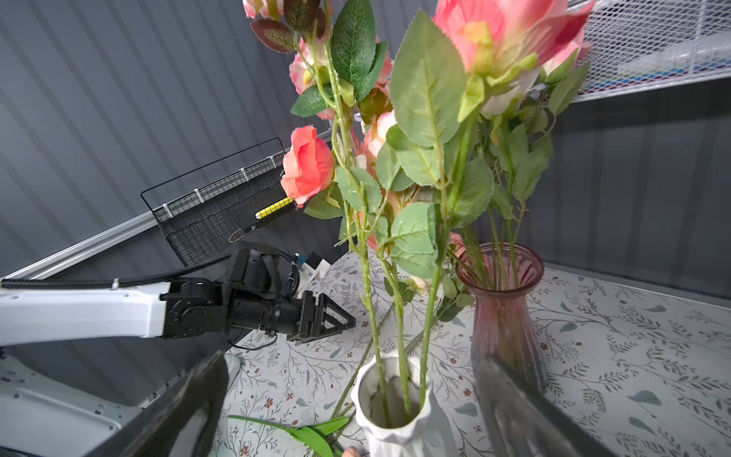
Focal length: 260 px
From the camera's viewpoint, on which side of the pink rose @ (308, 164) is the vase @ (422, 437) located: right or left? right
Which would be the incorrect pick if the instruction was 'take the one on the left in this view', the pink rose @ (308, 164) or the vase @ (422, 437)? the vase
